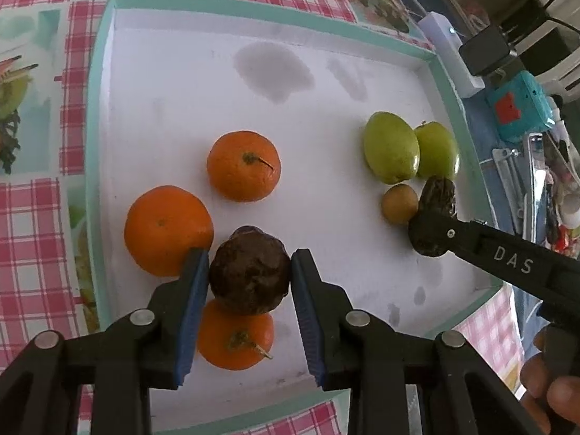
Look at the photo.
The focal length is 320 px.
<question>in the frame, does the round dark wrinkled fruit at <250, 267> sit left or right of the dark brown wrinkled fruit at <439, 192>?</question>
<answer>left</answer>
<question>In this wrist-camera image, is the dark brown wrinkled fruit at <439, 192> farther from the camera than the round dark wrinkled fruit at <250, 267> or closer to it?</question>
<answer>farther</answer>
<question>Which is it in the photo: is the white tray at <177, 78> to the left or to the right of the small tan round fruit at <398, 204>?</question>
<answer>left</answer>
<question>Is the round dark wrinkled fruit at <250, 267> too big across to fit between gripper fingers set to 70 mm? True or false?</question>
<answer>false</answer>
